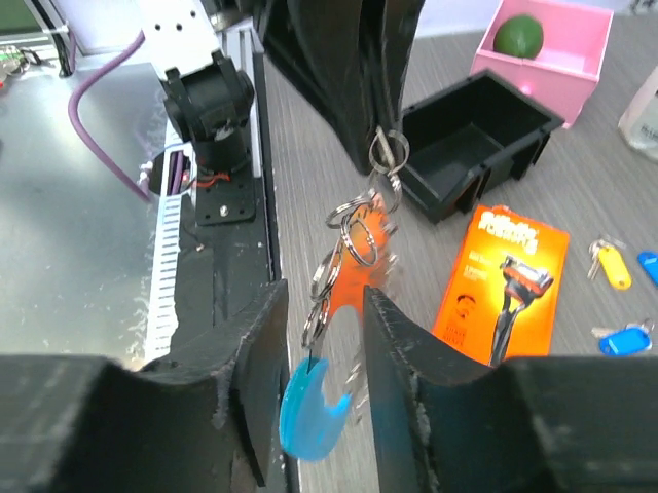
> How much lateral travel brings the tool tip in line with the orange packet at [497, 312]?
16.0 centimeters right
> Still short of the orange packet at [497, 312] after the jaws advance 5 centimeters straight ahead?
Yep
